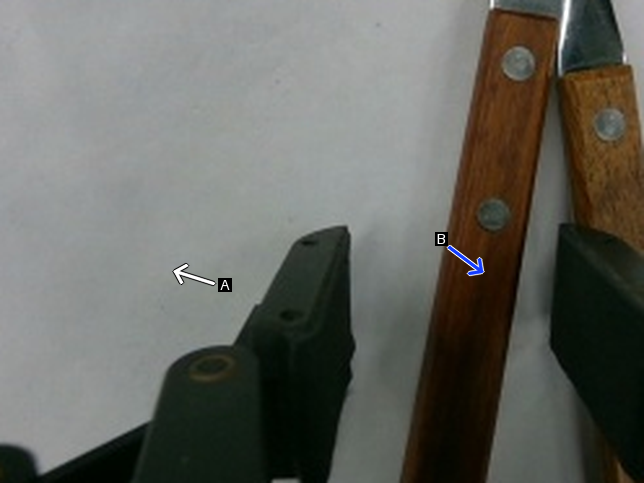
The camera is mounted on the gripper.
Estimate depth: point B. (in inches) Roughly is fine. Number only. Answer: 4
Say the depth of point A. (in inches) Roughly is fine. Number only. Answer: 5
